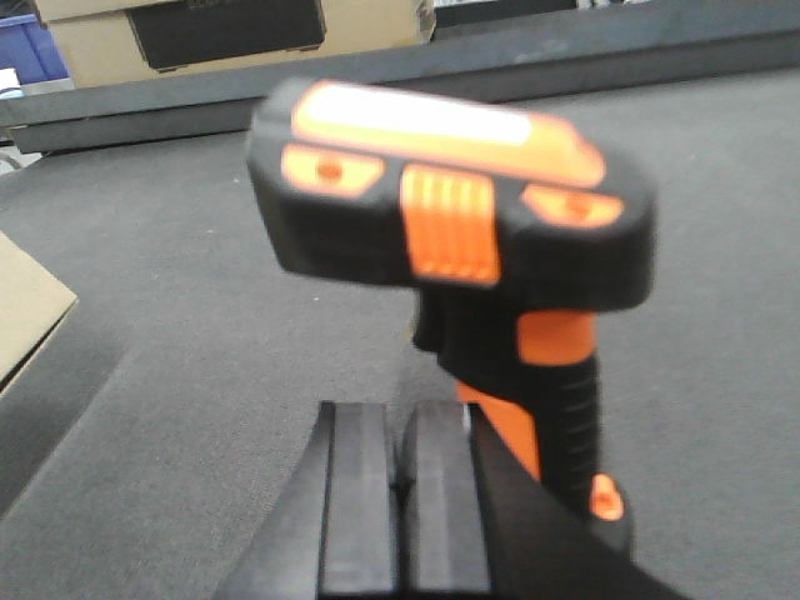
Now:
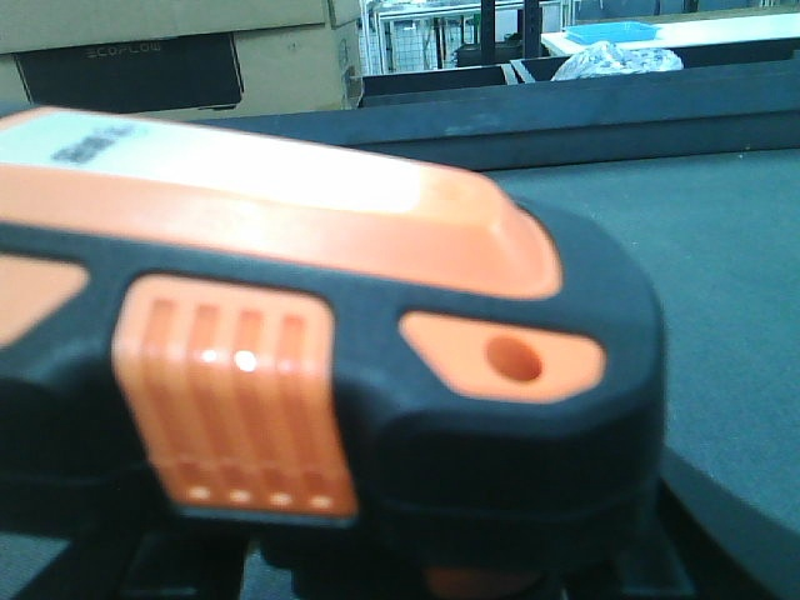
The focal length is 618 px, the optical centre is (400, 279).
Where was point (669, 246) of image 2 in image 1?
[724, 158]
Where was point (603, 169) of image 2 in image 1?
[668, 89]
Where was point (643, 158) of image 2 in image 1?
[709, 76]
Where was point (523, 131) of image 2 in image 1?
[589, 56]
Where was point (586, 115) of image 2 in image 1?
[653, 36]
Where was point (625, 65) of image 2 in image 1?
out of view
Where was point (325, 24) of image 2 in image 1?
out of view
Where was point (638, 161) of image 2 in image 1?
[704, 80]
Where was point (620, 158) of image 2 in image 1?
[687, 77]
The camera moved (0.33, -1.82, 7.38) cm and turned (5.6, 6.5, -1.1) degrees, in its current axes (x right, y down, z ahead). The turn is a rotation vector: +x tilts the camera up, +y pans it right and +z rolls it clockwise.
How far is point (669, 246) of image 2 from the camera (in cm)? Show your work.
Match in image 1: (724, 158)
Lens distortion: small
With the camera's turn undone = (724, 158) rotated by (-5.6, -6.5, 1.1) degrees = (637, 229)
Parallax in x = 637 - 669 = -32 px
Pixels from centre = 637 - 400 = 237 px
Depth = (focal length · move right - pixels from centre · move ahead) / parallax = (618 · 0.33 - 237 · 7.38) / (-32) = (203.94 - 1749.06) / (-32) = -1545.12 / (-32) = 48.3 cm
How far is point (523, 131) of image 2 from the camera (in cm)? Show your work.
Match in image 1: (589, 56)
Lens distortion: small
With the camera's turn undone = (589, 56) rotated by (-5.6, -6.5, 1.1) degrees = (514, 130)
Parallax in x = 514 - 523 = -9 px, too small to triangulate
Depth by eye ≈ 66.0 cm
